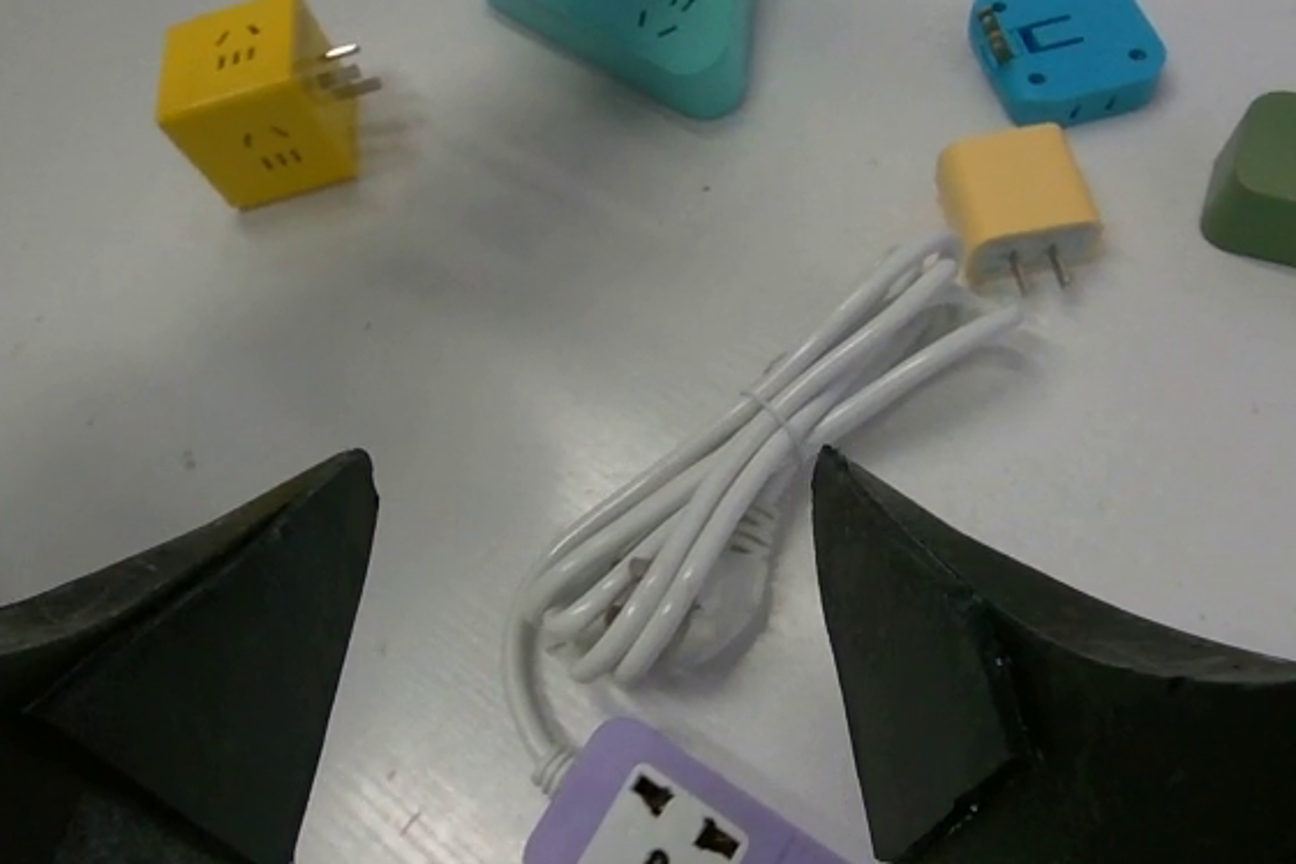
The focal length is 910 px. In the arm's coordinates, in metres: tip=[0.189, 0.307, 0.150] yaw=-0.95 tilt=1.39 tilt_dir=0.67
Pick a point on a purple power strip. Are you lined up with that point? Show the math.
Purple power strip: pixel (684, 860)
Spot straight below the gripper: (700, 634)
Offset right in the image: about -0.006 m
Offset up in the image: about -0.055 m
Image right, in the arm's axes = (cos(yaw), sin(yaw)) = (cos(-0.95), sin(-0.95)) = (0.582, -0.813)
Image up, in the arm's axes = (-sin(yaw), cos(yaw)) = (0.813, 0.582)
Move = offset right * image right + offset up * image up = -0.006 * (0.582, -0.813) + (-0.055) * (0.813, 0.582) = (-0.048, -0.027) m
Target = tip + move = (0.189, 0.307) + (-0.048, -0.027) = (0.141, 0.280) m
Distance to move = sqrt((-0.048)^2 + (-0.027)^2) = 0.055 m
Lined up (within 0.02 m)? 0.055 >= 0.02, so no
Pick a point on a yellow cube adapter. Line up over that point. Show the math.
Yellow cube adapter: pixel (262, 98)
Spot straight below the gripper: (700, 634)
Offset right in the image: about -0.160 m
Offset up in the image: about 0.203 m
Image right, in the arm's axes = (cos(yaw), sin(yaw)) = (cos(-0.95), sin(-0.95)) = (0.582, -0.813)
Image up, in the arm's axes = (-sin(yaw), cos(yaw)) = (0.813, 0.582)
Move = offset right * image right + offset up * image up = -0.160 * (0.582, -0.813) + 0.203 * (0.813, 0.582) = (0.072, 0.248) m
Target = tip + move = (0.189, 0.307) + (0.072, 0.248) = (0.261, 0.555) m
Distance to move = sqrt(0.072^2 + 0.248^2) = 0.258 m
Lined up before moving (within 0.02 m)? 0.258 >= 0.02, so no
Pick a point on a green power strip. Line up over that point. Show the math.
Green power strip: pixel (1278, 181)
Spot straight below the gripper: (700, 634)
Offset right in the image: about 0.182 m
Offset up in the image: about 0.129 m
Image right, in the arm's axes = (cos(yaw), sin(yaw)) = (cos(-0.95), sin(-0.95)) = (0.582, -0.813)
Image up, in the arm's axes = (-sin(yaw), cos(yaw)) = (0.813, 0.582)
Move = offset right * image right + offset up * image up = 0.182 * (0.582, -0.813) + 0.129 * (0.813, 0.582) = (0.211, -0.073) m
Target = tip + move = (0.189, 0.307) + (0.211, -0.073) = (0.400, 0.234) m
Distance to move = sqrt(0.211^2 + (-0.073)^2) = 0.223 m
Lined up before moving (within 0.02 m)? 0.223 >= 0.02, so no
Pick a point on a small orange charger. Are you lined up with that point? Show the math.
Small orange charger: pixel (1013, 204)
Spot straight below the gripper: (700, 634)
Offset right in the image: about 0.106 m
Offset up in the image: about 0.132 m
Image right, in the arm's axes = (cos(yaw), sin(yaw)) = (cos(-0.95), sin(-0.95)) = (0.582, -0.813)
Image up, in the arm's axes = (-sin(yaw), cos(yaw)) = (0.813, 0.582)
Move = offset right * image right + offset up * image up = 0.106 * (0.582, -0.813) + 0.132 * (0.813, 0.582) = (0.169, -0.009) m
Target = tip + move = (0.189, 0.307) + (0.169, -0.009) = (0.358, 0.298) m
Distance to move = sqrt(0.169^2 + (-0.009)^2) = 0.169 m
Lined up (within 0.02 m)? 0.169 >= 0.02, so no
